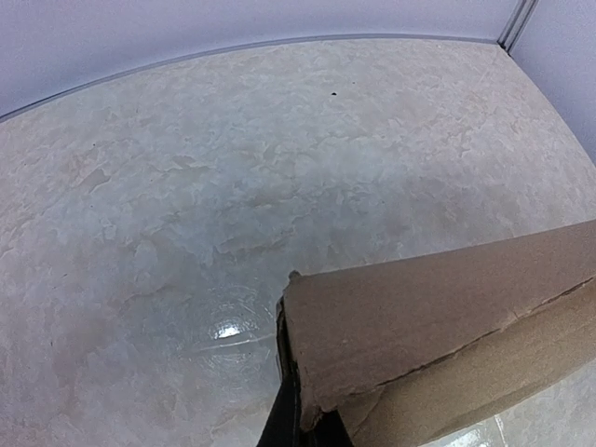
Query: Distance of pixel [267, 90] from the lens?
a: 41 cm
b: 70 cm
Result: a
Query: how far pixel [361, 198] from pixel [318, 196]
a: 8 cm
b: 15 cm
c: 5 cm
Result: c
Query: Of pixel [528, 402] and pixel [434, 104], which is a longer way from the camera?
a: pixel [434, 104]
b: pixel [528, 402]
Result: a
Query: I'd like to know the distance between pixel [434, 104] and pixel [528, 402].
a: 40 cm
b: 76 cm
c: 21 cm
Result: a
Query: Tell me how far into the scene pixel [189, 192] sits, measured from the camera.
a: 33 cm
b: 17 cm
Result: a
